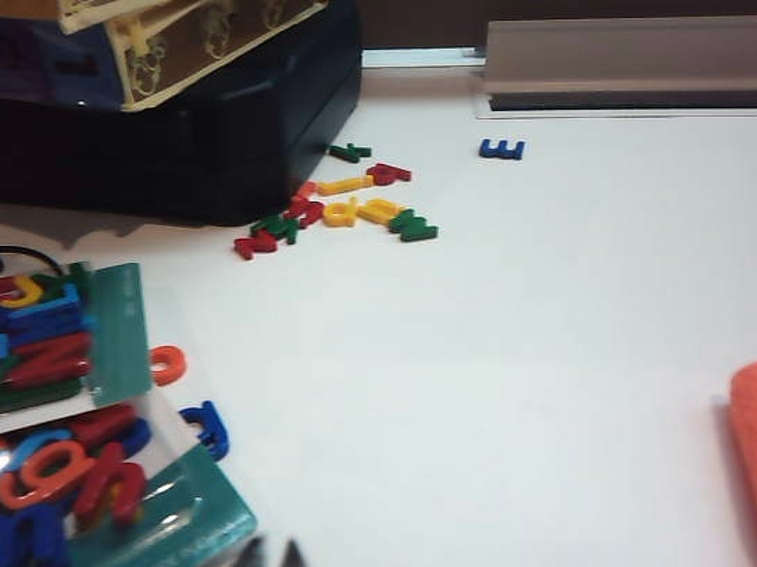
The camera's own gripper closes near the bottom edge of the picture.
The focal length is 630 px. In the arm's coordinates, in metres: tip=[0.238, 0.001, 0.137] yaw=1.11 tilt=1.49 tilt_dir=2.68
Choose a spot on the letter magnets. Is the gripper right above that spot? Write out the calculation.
Letter magnets: at (345, 209)
Where the gripper would land: below the picture
Error right in the picture ≈ 0.008 m
Error up in the picture ≈ 0.342 m
Picture right, in the arm's axes = (cos(yaw), sin(yaw)) = (cos(1.11), sin(1.11)) = (0.445, 0.896)
Picture up, in the arm's axes = (-sin(yaw), cos(yaw)) = (-0.896, 0.445)
Move = error right × picture right + error up × picture up = 0.008 × (0.445, 0.896) + 0.342 × (-0.896, 0.445) = (-0.303, 0.159) m
New position = tip + move = (0.238, 0.001) + (-0.303, 0.159) = (-0.065, 0.160) m
Distance to move = √((-0.303)² + 0.159²) = 0.342 m
Lined up (within 0.02 m)? 0.342 ≥ 0.02, so no
